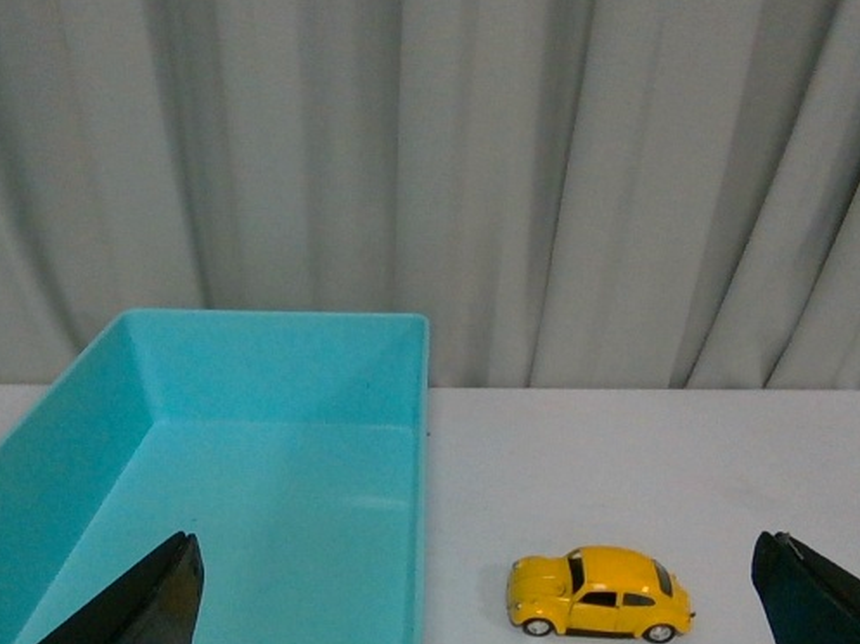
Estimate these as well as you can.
Measuring the toy at (599, 594)'s sideways offset from the gripper along the camera's right-to-left axis, is it positive or negative?
=> negative
Seen from the wrist camera, if a straight sideways move brings the gripper against the toy at (599, 594), which side of the toy at (599, 594), right or left, gets touched?
=> left
Would lifting the bin at (199, 487) straight up in the picture leave it on the right side of the image?
=> no
